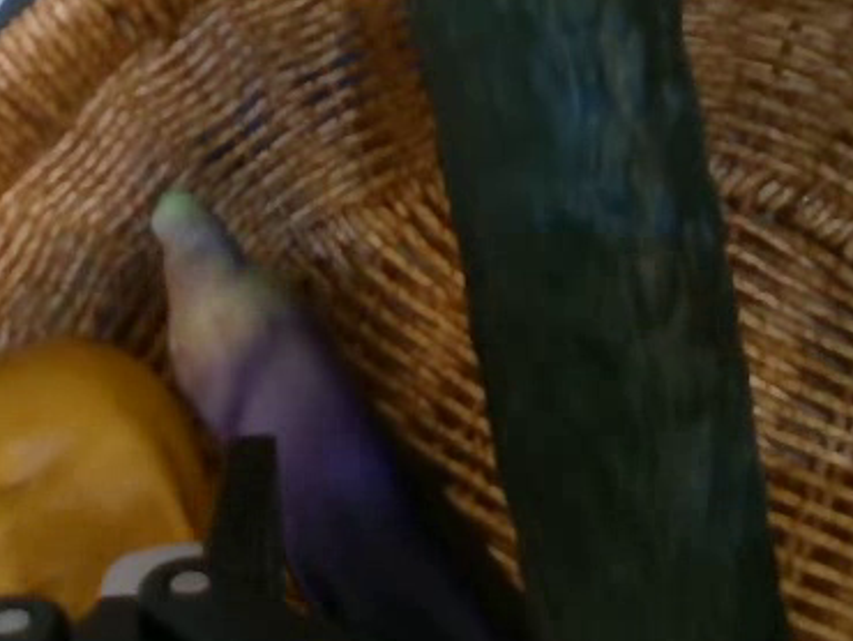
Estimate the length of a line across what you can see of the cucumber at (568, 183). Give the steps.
Real size ≈ 3.5 cm
Edge pixels: (452, 208), (703, 156)
Size in pixels = √((703 − 452)² + (208 − 156)²) = 256 px
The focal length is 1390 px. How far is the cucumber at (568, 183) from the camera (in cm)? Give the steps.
Distance from the camera = focal length × real size ÷ size in pixels = 1390 × 3.5 ÷ 256 = 19.0 cm
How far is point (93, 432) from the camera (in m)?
0.240
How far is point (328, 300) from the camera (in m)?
0.292
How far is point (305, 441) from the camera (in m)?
0.256
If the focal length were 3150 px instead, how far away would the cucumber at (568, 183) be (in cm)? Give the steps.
Distance from the camera = focal length × real size ÷ size in pixels = 3150 × 3.5 ÷ 256 = 43.1 cm
